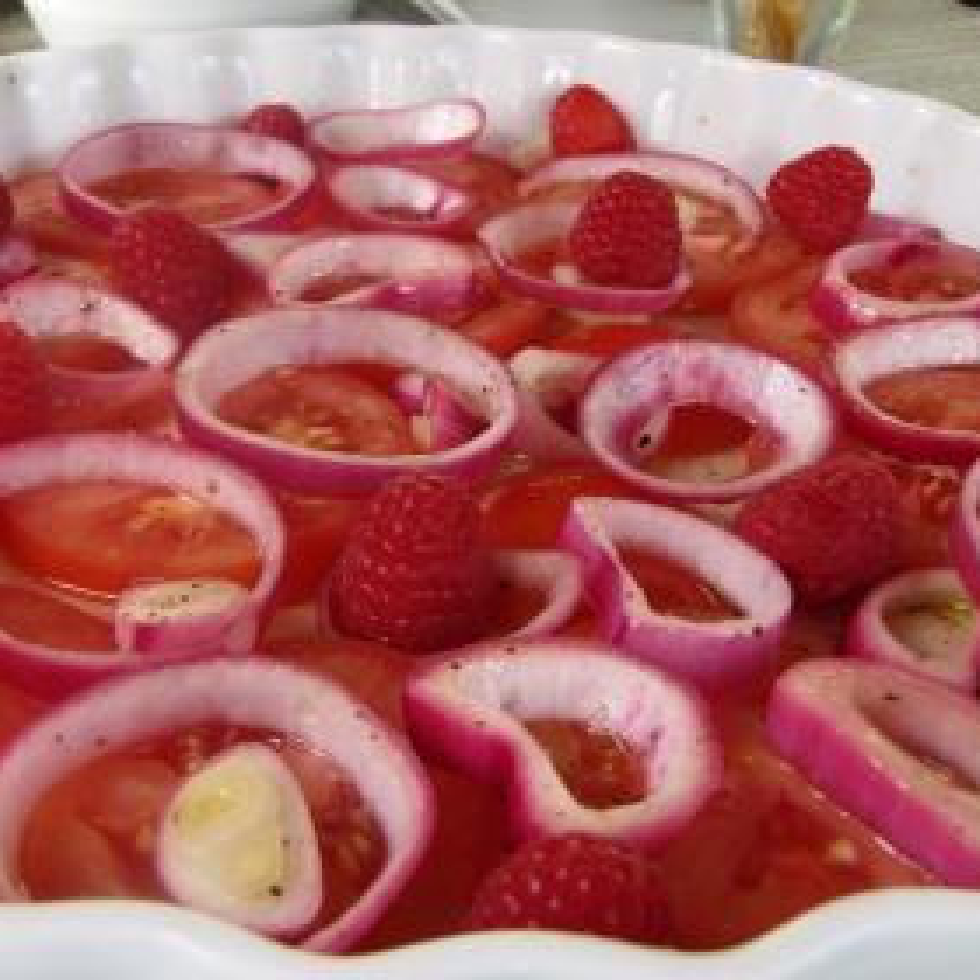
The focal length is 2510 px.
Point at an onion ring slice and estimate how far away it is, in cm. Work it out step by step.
Location: (211, 705)
Opposite edges: (1, 757), (428, 778)
Apparent size = √((428 − 1)² + (778 − 757)²) = 428 px
Physical size ≈ 4.4 cm
Distance = focal length × physical size / apparent size = 2510 × 4.4 / 428 = 25.8 cm
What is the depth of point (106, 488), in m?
0.30
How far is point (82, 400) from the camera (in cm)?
32.5
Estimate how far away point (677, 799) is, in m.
0.25
